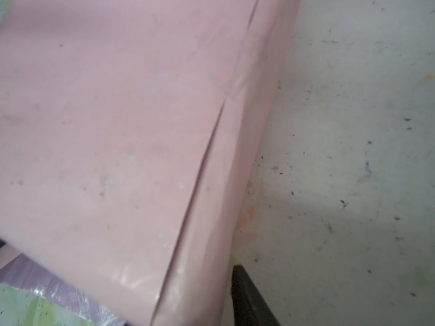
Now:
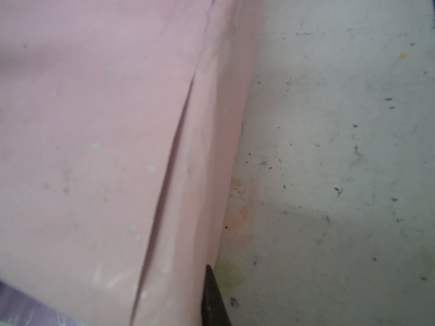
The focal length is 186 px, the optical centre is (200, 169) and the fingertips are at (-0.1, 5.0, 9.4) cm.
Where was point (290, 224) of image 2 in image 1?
[294, 229]
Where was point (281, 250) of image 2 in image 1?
[281, 252]
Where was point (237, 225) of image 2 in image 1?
[243, 224]
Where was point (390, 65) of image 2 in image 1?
[415, 85]
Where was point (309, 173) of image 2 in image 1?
[318, 183]
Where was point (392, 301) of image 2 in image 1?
[380, 310]
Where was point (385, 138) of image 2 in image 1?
[397, 158]
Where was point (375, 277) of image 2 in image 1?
[368, 287]
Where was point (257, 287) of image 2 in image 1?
[256, 281]
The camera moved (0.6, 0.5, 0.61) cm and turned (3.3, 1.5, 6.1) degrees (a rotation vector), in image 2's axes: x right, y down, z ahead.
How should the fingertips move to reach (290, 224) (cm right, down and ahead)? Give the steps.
Same point in image 1: (294, 229)
Lens distortion: small
Without the rotation = (294, 229) rotated by (-3.3, -1.5, -6.1) degrees = (296, 230)
Shift in x = 296 - 290 = 6 px, too small to triangulate
Depth by eye ≈ 10.9 cm
Right of the camera ≈ 5.3 cm
Down from the camera ≈ 3.0 cm
From the fingertips = (right, down, depth) - fingertips = (5.3, 3.0, 10.9) - (-0.1, 5.0, 9.4) = (5.4, -2.0, 1.5) cm
Between the fingers? no
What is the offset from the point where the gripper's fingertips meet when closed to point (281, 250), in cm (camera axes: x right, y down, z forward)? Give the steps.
Same point in image 1: (281, 252)
Lens distortion: small
Without the rotation = (281, 252) rotated by (-3.3, -1.5, -6.1) degrees = (286, 255)
Shift in x = 286 - 281 = 5 px, too small to triangulate
Depth by eye ≈ 10.7 cm
Right of the camera ≈ 4.6 cm
Down from the camera ≈ 4.3 cm
From the fingertips = (right, down, depth) - fingertips = (4.6, 4.3, 10.7) - (-0.1, 5.0, 9.4) = (4.7, -0.7, 1.3) cm
Between the fingers? maybe
